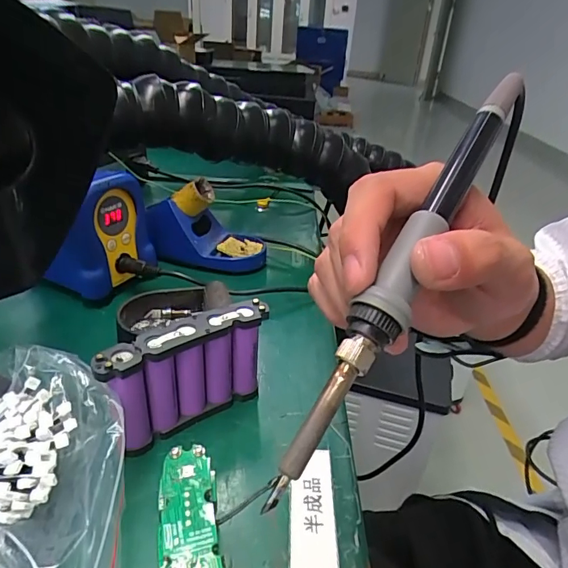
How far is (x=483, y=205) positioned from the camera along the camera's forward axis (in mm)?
200

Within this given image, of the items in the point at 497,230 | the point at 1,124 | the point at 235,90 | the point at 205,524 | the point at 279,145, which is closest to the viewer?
the point at 205,524

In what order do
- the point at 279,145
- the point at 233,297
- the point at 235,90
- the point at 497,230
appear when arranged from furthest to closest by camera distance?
the point at 235,90 > the point at 279,145 > the point at 233,297 > the point at 497,230

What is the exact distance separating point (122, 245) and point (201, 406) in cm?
21.1

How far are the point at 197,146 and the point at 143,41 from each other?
0.15 metres

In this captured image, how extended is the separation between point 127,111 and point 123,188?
86mm

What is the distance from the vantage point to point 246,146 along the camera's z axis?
549 millimetres

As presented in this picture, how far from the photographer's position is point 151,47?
22.22 inches

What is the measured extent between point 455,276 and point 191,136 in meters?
0.42

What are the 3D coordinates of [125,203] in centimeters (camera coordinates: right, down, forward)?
(-15.8, -8.0, 44.7)

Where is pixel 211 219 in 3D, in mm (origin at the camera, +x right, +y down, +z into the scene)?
(-92, -82, 567)

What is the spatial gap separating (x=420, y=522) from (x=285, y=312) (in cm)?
23.8

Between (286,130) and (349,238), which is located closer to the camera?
(349,238)

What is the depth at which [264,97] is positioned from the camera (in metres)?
0.92

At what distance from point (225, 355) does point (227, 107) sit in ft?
1.13

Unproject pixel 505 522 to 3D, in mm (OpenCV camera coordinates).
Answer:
(203, 218, 411)

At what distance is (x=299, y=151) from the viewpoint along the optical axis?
581 millimetres

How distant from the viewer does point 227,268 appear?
521mm

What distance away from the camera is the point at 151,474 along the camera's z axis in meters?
0.28

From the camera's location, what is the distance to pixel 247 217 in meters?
0.74

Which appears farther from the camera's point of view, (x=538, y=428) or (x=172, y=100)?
(x=538, y=428)

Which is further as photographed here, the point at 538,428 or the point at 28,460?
the point at 538,428

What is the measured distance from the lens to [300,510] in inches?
10.46
